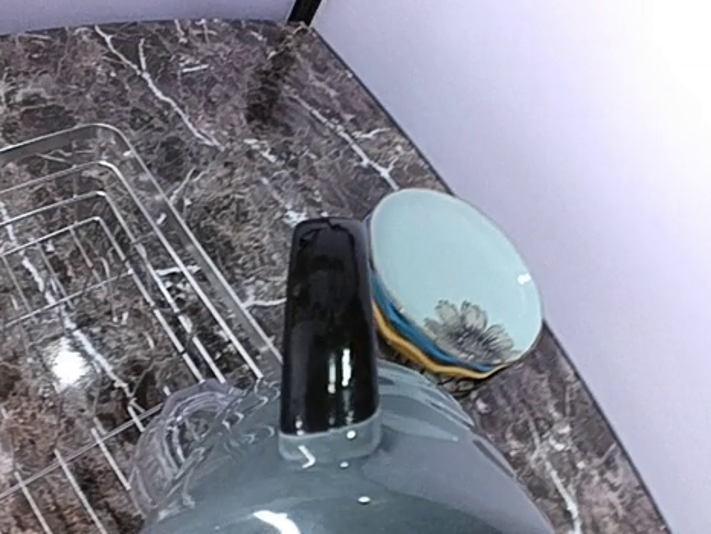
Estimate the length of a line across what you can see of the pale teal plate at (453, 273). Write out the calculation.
Physical size: about 19.5 cm
Edges: (380, 202), (528, 349)
Size in pixels = sqrt((528 - 380)^2 + (349 - 202)^2) = 209 px
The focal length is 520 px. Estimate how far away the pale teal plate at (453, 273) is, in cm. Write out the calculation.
Depth = focal length * physical size / size in pixels = 520 * 19.5 / 209 = 48.5 cm
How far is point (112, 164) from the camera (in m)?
0.46
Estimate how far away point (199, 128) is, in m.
0.53
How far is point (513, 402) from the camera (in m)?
0.52
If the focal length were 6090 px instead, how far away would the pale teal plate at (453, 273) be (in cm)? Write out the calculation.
Depth = focal length * physical size / size in pixels = 6090 * 19.5 / 209 = 568.2 cm
